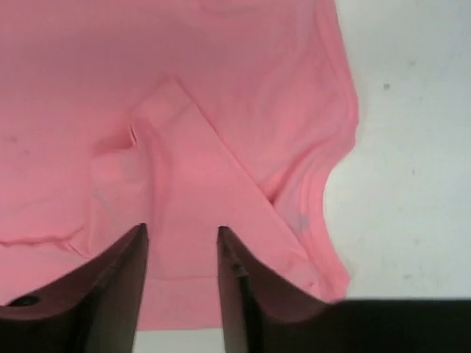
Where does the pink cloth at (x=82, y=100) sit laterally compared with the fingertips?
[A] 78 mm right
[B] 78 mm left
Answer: B
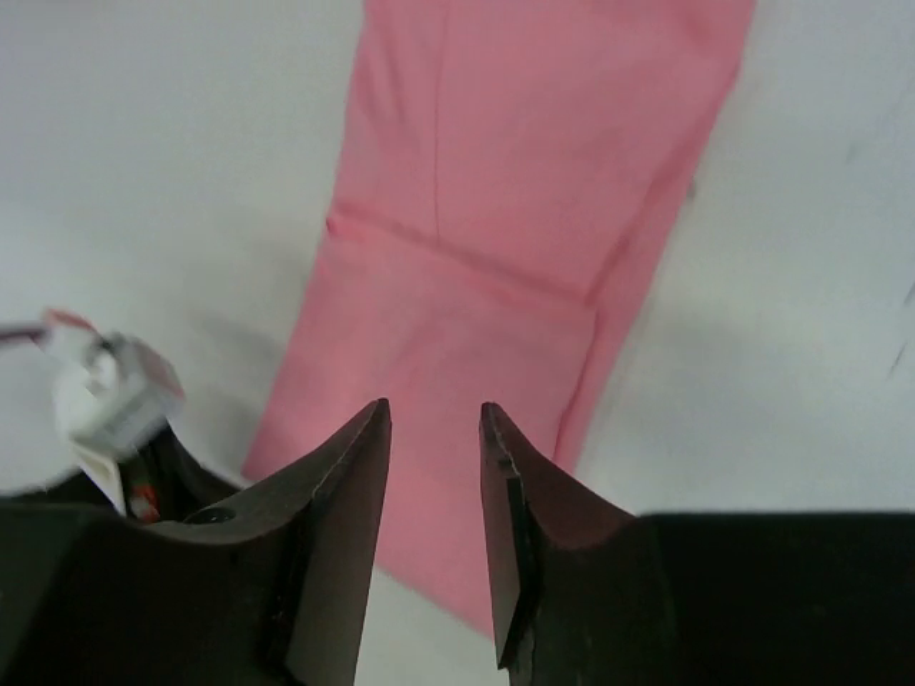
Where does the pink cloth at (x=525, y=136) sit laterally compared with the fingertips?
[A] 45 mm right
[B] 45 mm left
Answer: A
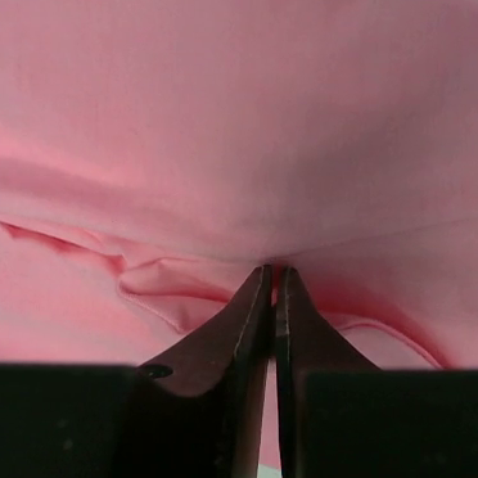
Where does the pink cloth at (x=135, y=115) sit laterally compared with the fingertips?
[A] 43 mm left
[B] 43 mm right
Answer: A
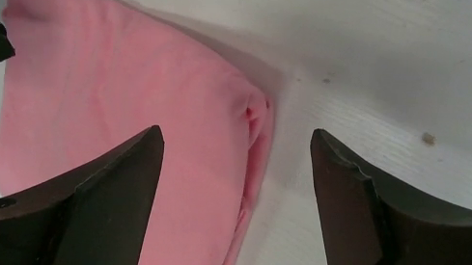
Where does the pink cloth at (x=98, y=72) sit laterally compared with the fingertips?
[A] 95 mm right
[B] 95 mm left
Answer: B
